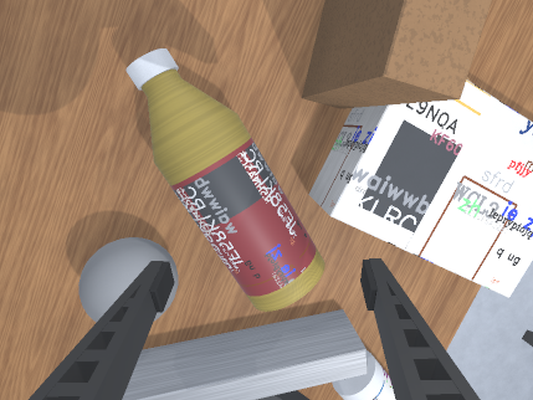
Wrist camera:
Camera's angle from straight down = 14 degrees
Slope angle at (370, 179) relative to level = 0 degrees
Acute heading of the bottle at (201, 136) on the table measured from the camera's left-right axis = 60 degrees
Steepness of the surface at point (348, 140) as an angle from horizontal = 90 degrees
